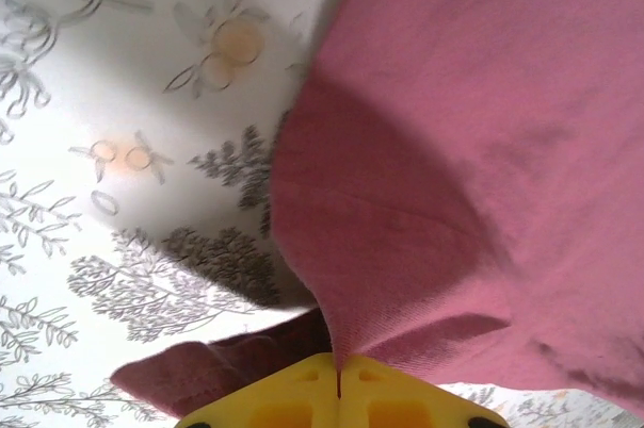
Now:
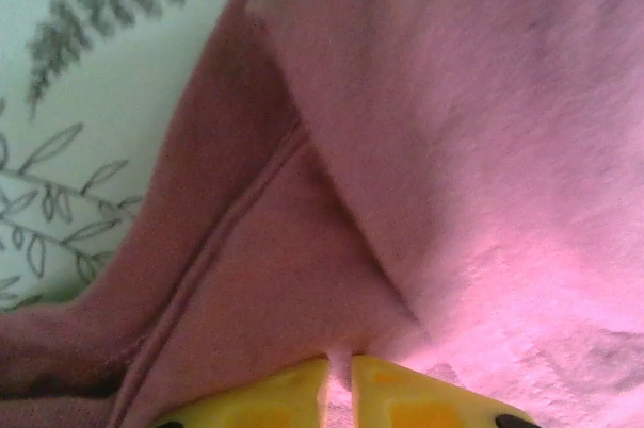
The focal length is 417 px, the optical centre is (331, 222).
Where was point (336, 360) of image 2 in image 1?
moved
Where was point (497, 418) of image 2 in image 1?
on the gripper
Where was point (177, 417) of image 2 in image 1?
on the gripper
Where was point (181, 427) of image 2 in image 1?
on the gripper
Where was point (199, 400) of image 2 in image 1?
on the gripper
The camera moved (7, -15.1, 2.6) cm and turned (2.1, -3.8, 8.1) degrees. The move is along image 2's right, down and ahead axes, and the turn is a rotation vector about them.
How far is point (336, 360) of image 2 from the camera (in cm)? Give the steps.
Match in image 1: it moved, so can't triangulate
Depth by eye ≈ 8.2 cm
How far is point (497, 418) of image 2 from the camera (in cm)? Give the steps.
Match in image 1: it moves with the camera, so can't triangulate
Depth by eye ≈ 6.4 cm
